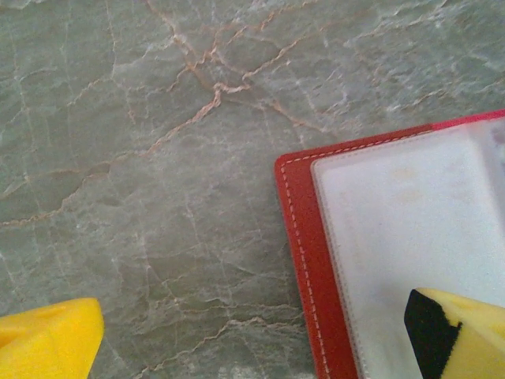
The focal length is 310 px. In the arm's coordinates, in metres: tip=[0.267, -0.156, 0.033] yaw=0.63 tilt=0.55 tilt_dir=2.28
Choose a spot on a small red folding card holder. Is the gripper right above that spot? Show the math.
Small red folding card holder: at (334, 350)
Spot straight below the gripper: (256, 288)
Gap right in the picture ≈ 0.028 m
Gap up in the picture ≈ -0.021 m
Picture right, in the arm's axes = (cos(yaw), sin(yaw)) = (cos(0.63), sin(0.63)) = (0.808, 0.589)
Picture up, in the arm's axes = (-sin(yaw), cos(yaw)) = (-0.589, 0.808)
Move = gap right × picture right + gap up × picture up = 0.028 × (0.808, 0.589) + (-0.021) × (-0.589, 0.808) = (0.035, 0.000) m
Goal = tip + move = (0.267, -0.156) + (0.035, 0.000) = (0.302, -0.156) m
Length of the move = √(0.035² + 0.000²) = 0.035 m
Lined up (within 0.02 m)? 0.035 ≥ 0.02, so no
